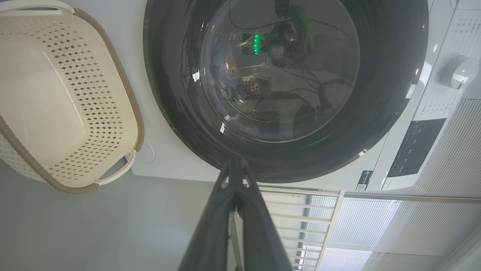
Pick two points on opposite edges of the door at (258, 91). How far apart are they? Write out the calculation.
Real span ≈ 45.7 cm
Endpoints: (152, 91), (407, 91)
Apparent span = 407 - 152 = 255 px
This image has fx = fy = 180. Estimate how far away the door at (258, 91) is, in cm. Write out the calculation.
Distance = focal length * real span / apparent span = 180 * 45.7 / 255 = 32.3 cm
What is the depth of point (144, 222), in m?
0.64
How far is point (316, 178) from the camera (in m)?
0.45
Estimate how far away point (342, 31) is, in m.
0.30
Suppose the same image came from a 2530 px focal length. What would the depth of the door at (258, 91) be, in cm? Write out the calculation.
Distance = focal length * real span / apparent span = 2530 * 45.7 / 255 = 453.4 cm
